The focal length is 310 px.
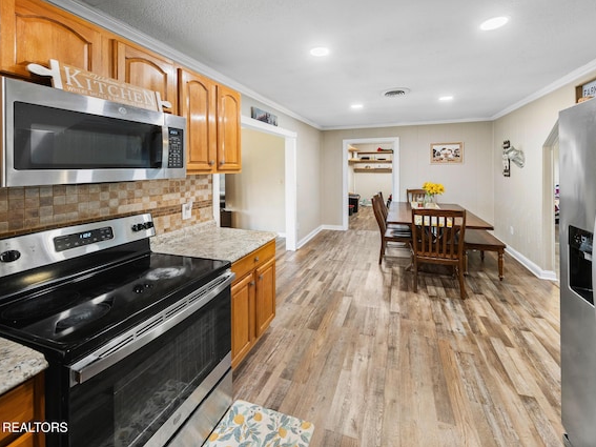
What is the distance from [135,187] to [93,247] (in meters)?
0.54

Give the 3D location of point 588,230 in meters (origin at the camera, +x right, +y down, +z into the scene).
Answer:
(1.15, 0.03, 1.18)

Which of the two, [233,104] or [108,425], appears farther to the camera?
[233,104]

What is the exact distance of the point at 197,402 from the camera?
5.06 feet

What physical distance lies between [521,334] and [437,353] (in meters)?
0.85

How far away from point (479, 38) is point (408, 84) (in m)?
1.32

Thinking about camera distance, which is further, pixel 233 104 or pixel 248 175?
pixel 248 175

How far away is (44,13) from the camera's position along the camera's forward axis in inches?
49.8

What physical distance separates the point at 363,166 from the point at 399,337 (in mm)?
9535

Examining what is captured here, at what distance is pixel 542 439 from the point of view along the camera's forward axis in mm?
1539

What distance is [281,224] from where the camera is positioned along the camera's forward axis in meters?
6.47

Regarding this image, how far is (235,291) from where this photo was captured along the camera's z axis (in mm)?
1977

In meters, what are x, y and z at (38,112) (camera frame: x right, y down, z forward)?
(-0.94, -0.40, 1.16)

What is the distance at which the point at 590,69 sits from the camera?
2.96m

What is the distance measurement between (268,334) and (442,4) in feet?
8.89

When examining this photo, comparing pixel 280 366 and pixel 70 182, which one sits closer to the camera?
pixel 70 182

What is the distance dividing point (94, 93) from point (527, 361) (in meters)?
3.09

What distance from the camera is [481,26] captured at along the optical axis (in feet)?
7.25

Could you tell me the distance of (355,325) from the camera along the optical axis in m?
2.81

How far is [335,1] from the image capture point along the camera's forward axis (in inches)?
74.3

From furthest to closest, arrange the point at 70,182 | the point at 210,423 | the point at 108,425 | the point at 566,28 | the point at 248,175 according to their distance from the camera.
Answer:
the point at 248,175 → the point at 566,28 → the point at 210,423 → the point at 70,182 → the point at 108,425

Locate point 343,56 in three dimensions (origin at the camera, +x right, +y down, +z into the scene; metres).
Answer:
(0.41, -1.51, 2.78)

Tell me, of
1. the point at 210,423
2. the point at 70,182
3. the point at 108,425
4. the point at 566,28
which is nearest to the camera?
the point at 108,425
